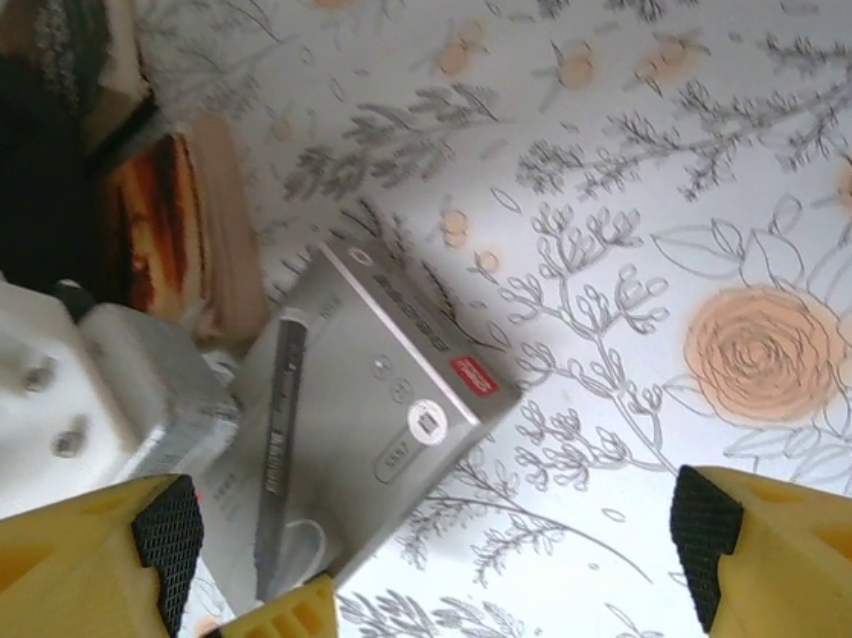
the depth move for the darker book seen at (73, 15) to reach the grey marker box seen at (371, 417), relative to the camera, is closer
Horizontal direction the darker book seen at (73, 15) must be moved in the image to align with the gripper: right.
The move from the grey marker box seen at (371, 417) to the orange-brown book seen at (165, 235) in camera left/right, up/down and forward/back is 10.4 cm to the left, 6.6 cm up and 7.8 cm forward.
Toward the grey marker box seen at (371, 417), the darker book seen at (73, 15) must move in the image in this vertical direction: down.
